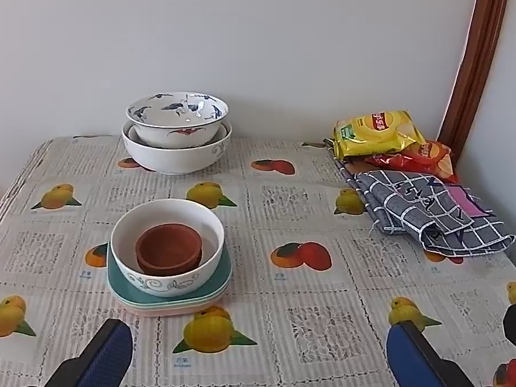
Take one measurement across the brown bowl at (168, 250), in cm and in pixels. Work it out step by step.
Actual size ≈ 7.1 cm
Edges: (135, 249), (202, 249)
Apparent size = 202 - 135 = 67 px
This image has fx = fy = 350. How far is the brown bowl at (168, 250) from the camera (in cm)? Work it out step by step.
Distance = focal length · actual size / apparent size = 350 · 7.1 / 67 = 37.1 cm
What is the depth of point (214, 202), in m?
0.529
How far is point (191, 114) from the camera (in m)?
0.638
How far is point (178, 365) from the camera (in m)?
0.320
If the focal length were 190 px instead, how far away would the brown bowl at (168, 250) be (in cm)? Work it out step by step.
Distance = focal length · actual size / apparent size = 190 · 7.1 / 67 = 20.1 cm
